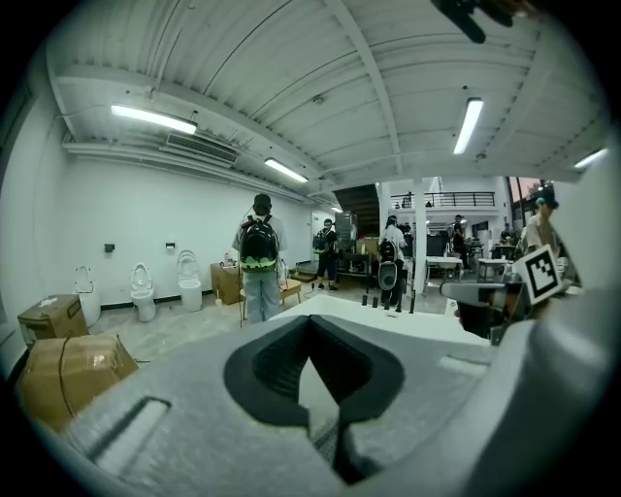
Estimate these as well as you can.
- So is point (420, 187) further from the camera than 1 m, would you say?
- Yes.
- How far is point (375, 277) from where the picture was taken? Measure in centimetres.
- I'd say 339.8 cm.
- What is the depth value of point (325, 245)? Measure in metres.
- Close to 3.195 m.
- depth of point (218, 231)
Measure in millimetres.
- Approximately 2896 mm.
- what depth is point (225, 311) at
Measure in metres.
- That's 2.085 m.
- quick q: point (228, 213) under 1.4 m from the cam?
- No.
